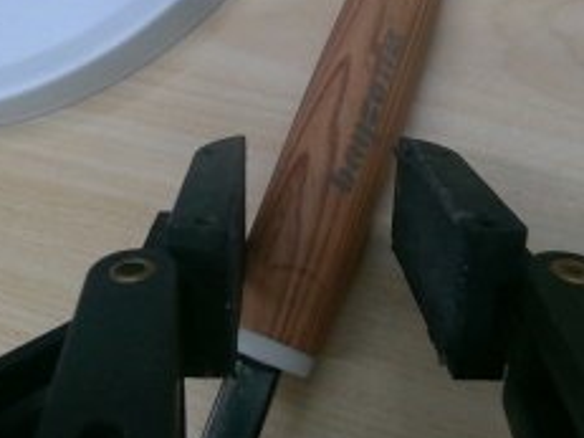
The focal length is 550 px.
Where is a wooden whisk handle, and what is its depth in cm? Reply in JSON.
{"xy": [345, 148], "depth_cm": 11.4}
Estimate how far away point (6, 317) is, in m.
0.141
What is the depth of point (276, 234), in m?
0.110
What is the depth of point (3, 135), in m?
0.161
